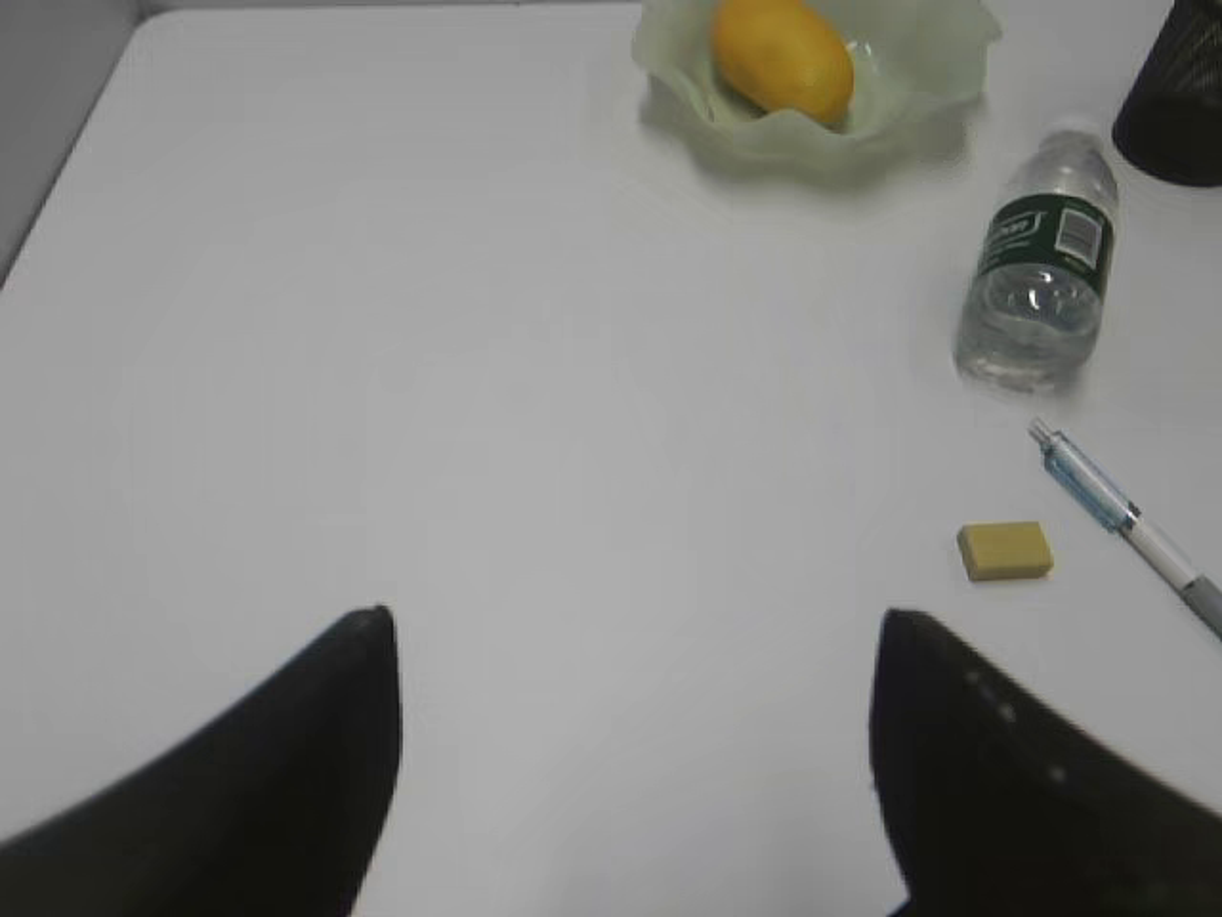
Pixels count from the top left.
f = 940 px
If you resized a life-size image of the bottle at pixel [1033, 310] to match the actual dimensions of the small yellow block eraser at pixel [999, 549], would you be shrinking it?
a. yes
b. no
a.
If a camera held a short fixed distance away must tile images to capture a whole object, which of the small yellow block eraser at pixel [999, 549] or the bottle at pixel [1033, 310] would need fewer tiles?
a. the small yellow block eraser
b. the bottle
a.
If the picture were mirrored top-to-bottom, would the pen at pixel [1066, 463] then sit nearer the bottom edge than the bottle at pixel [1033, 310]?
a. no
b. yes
a.
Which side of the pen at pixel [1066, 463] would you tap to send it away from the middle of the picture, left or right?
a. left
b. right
a.
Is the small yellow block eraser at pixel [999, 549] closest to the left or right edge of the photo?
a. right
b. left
a.
